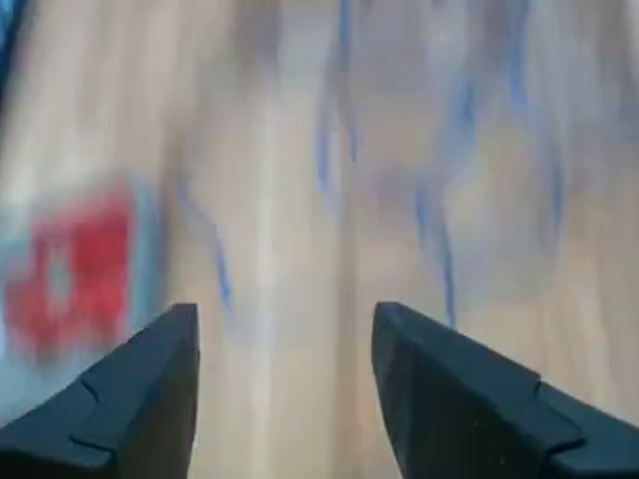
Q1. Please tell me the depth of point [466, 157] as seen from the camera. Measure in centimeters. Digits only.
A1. 27.5

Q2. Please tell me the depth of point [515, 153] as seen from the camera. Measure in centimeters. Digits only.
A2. 26.6

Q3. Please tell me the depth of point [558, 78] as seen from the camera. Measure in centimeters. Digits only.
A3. 26.9

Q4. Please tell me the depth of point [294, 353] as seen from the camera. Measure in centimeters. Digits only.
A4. 27.8

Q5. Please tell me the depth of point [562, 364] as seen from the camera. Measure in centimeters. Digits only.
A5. 23.3

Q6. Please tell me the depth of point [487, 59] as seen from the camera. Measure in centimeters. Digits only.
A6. 28.6

